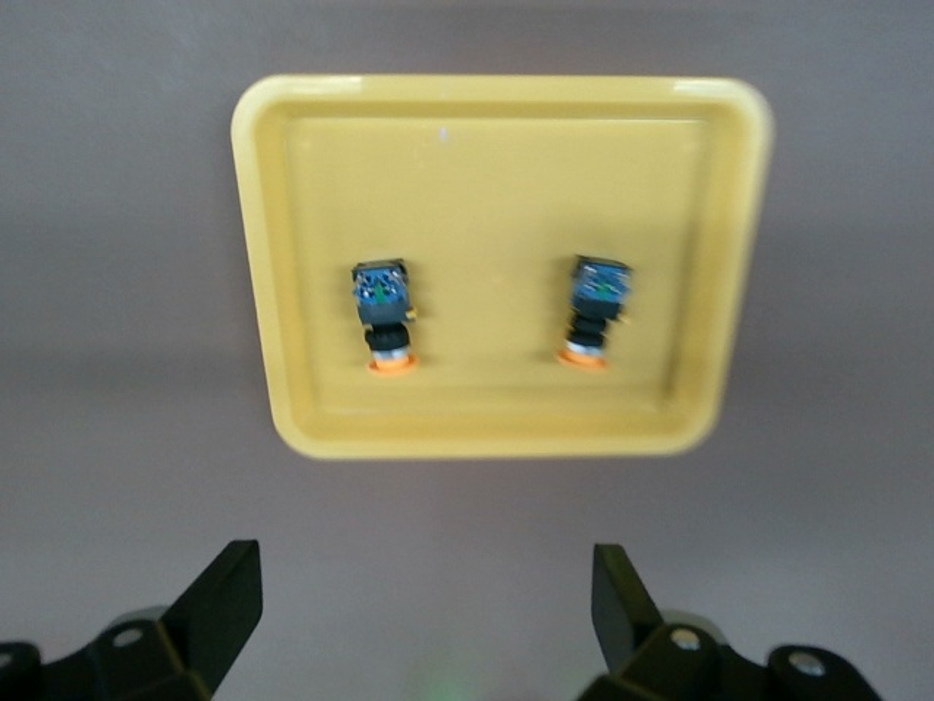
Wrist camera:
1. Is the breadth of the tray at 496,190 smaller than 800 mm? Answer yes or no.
yes
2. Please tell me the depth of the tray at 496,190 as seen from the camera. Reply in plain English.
I'd estimate 387 mm.
